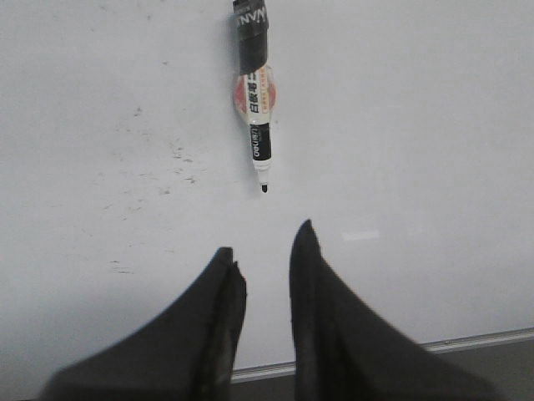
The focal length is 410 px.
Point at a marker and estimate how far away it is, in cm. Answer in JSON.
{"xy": [254, 93], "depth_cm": 27.3}
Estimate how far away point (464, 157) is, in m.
0.341
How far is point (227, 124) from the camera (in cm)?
30.7
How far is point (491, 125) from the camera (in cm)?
33.0
